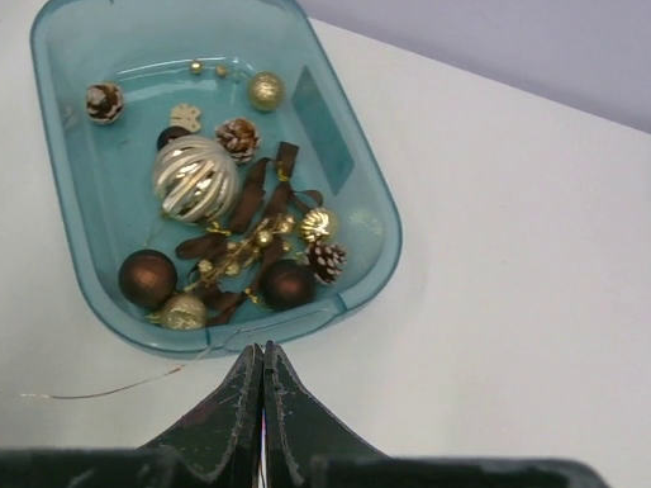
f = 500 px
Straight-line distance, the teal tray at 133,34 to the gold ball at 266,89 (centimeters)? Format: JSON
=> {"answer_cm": 14.2}
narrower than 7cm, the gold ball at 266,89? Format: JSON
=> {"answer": true}
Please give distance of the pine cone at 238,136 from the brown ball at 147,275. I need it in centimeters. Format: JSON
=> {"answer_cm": 16.4}
